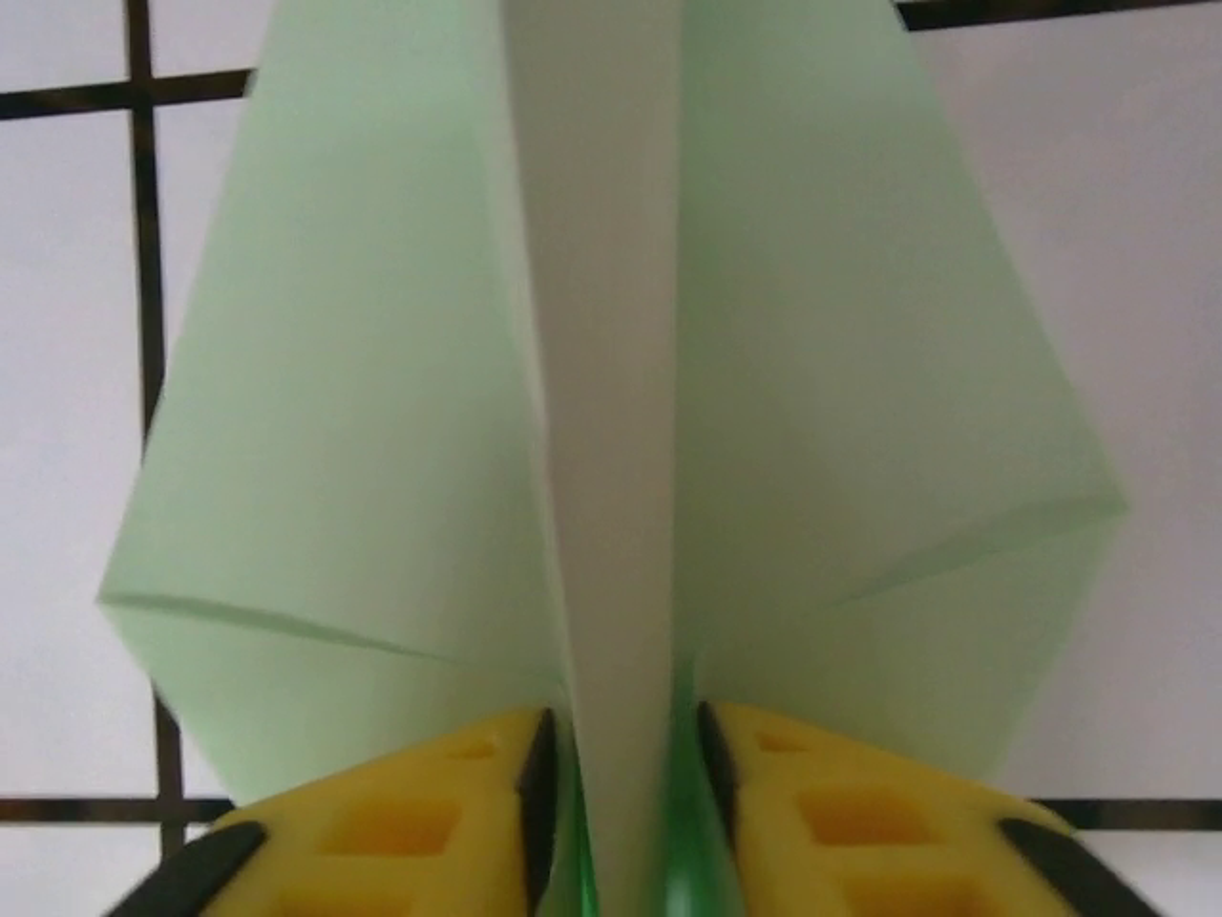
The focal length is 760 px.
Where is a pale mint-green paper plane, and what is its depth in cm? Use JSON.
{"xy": [617, 381], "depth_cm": 9.4}
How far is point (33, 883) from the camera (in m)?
0.107
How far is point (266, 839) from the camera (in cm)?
6.2
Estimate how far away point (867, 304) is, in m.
0.092
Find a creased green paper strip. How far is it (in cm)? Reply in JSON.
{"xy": [329, 591], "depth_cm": 9.9}
